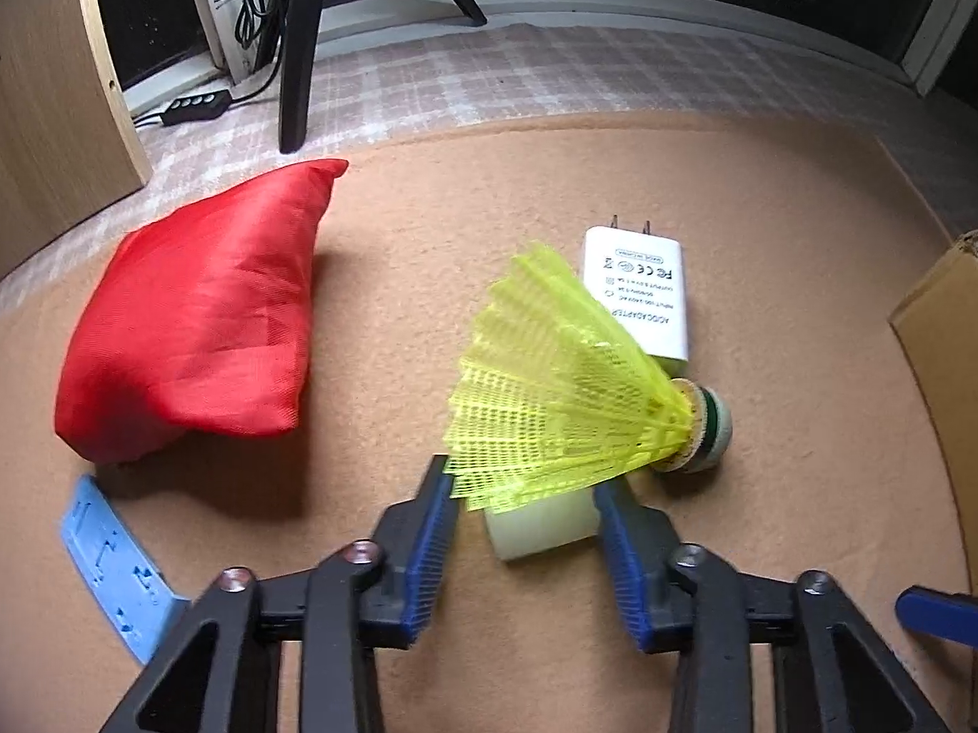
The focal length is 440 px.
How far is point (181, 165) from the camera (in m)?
0.188
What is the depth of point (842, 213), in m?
0.194
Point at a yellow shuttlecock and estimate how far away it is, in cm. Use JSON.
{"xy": [557, 403], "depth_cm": 8.5}
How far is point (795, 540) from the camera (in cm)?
11.8
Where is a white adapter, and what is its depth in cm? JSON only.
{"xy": [632, 271], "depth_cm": 13.3}
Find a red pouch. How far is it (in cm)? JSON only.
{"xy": [192, 332], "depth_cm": 8.9}
